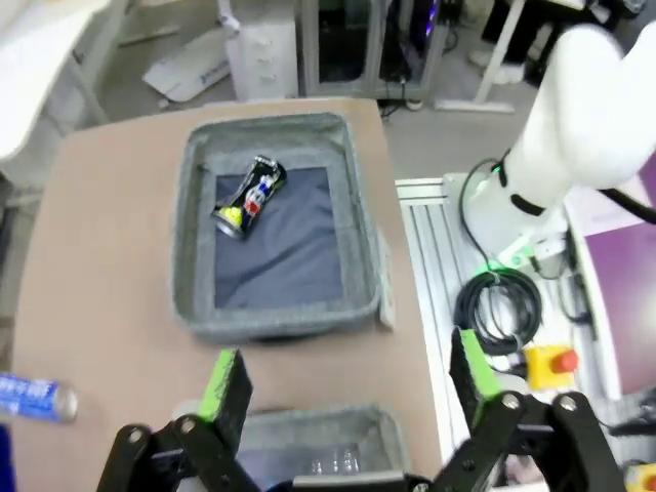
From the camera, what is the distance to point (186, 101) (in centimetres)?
173.4

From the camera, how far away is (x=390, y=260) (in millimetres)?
483

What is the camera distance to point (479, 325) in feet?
1.869

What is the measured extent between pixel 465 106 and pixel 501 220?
156.8 centimetres

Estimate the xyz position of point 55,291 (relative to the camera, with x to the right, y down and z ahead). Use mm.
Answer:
(-402, 59, 442)

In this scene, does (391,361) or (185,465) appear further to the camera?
(391,361)

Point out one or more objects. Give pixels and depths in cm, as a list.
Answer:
- blue can (32, 398): 33.7 cm
- Can basket (194, 255): 45.9 cm
- crushed can (248, 194): 46.1 cm

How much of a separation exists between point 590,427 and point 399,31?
1996 mm

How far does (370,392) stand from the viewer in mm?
415

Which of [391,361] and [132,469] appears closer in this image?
[132,469]

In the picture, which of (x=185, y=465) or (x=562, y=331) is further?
(x=562, y=331)

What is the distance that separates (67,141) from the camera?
0.558 m

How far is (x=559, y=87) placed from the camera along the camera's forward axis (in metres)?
0.338

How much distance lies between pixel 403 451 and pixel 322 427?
0.090 meters

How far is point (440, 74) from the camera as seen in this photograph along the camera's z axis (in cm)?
195.9

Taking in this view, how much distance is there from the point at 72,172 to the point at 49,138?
1.206m

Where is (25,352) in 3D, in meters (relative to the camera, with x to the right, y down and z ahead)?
(-0.446, 0.147, 0.400)

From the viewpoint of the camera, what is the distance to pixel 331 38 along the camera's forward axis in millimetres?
1453
